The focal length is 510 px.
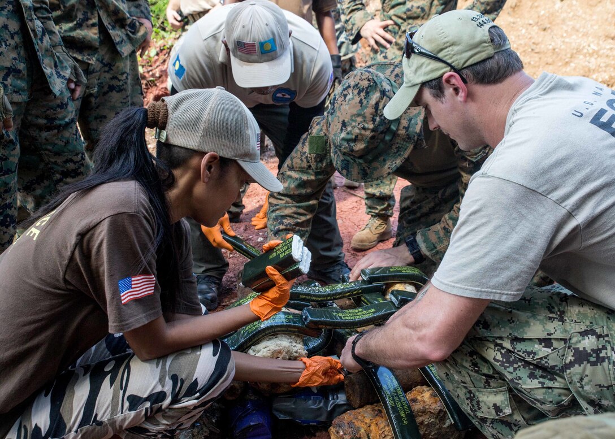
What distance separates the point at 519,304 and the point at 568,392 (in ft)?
1.23

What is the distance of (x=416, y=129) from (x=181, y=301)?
5.68 feet

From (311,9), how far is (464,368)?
3.99 metres

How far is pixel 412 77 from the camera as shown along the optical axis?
90.5 inches

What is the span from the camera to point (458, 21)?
7.14ft

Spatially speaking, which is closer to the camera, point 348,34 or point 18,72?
point 18,72

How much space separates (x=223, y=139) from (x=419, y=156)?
198 centimetres

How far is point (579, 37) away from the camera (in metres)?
6.56

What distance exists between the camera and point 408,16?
4.66 meters

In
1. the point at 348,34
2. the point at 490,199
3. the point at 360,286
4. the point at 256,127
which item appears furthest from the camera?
the point at 348,34

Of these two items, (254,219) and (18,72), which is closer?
(18,72)

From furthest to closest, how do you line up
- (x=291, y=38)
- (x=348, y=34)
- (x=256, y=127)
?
1. (x=348, y=34)
2. (x=291, y=38)
3. (x=256, y=127)

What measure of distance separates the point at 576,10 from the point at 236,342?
6.50 meters

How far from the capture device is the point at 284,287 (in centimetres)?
230

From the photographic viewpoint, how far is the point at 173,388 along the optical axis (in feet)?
6.76

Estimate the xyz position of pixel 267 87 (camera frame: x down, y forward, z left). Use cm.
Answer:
(-87, 335, 26)

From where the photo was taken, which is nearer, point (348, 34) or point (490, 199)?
point (490, 199)

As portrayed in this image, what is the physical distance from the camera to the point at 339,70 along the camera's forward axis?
5.59 m

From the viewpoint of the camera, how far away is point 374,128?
2951 mm

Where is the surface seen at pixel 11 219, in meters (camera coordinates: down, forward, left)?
(0.00, 3.16, 1.84)

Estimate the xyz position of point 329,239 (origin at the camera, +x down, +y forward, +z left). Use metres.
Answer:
(0.15, 3.81, -0.16)

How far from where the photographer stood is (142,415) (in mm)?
2045

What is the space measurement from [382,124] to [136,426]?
2017 mm
